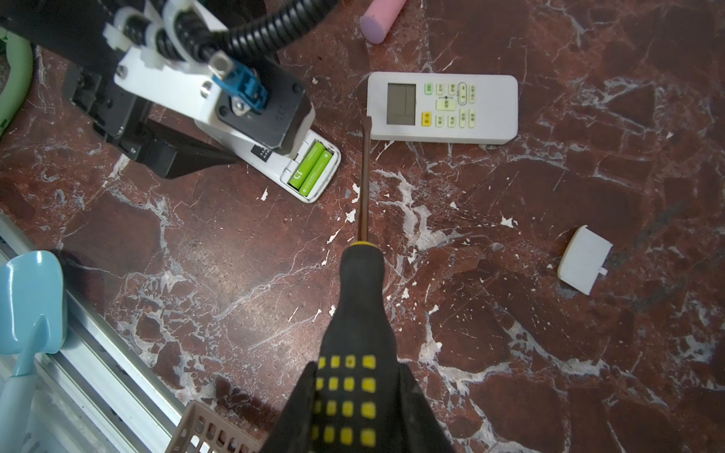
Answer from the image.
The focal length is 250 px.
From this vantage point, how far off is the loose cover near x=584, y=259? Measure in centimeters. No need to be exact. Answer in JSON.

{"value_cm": 22}

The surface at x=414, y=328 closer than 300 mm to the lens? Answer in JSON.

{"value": true}

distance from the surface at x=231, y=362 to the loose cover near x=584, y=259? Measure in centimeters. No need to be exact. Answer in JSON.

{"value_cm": 33}

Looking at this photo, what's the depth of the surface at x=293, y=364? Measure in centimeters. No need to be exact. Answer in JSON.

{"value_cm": 23}

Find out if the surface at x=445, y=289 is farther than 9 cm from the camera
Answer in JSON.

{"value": true}

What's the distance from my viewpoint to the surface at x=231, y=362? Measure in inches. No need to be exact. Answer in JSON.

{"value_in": 9}

